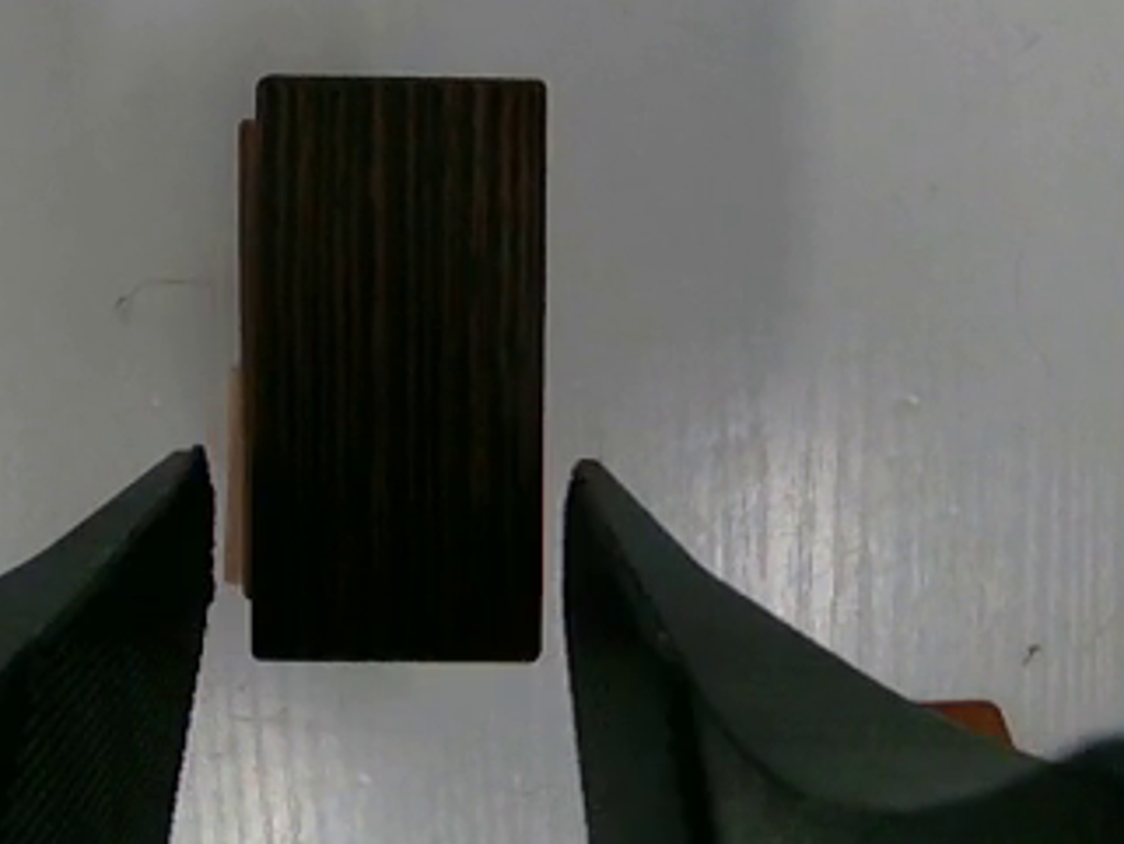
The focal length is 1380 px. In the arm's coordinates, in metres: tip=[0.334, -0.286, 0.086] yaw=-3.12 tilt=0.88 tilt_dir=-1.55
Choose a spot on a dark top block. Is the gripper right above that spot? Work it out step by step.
Dark top block: pixel (400, 369)
Where the gripper would land: (381, 486)
Error right in the picture ≈ 0.002 m
Error up in the picture ≈ 0.013 m
Picture right, in the arm's axes = (cos(yaw), sin(yaw)) = (cos(-3.12), sin(-3.12)) = (-1.000, -0.022)
Picture up, in the arm's axes = (-sin(yaw), cos(yaw)) = (0.022, -1.000)
Move = error right × picture right + error up × picture up = 0.002 × (-1.000, -0.022) + 0.013 × (0.022, -1.000) = (-0.002, -0.013) m
New position = tip + move = (0.334, -0.286) + (-0.002, -0.013) = (0.332, -0.299) m
Distance to move = √((-0.002)² + (-0.013)²) = 0.013 m
Lined up (within 0.02 m)? 0.013 < 0.02, so yes
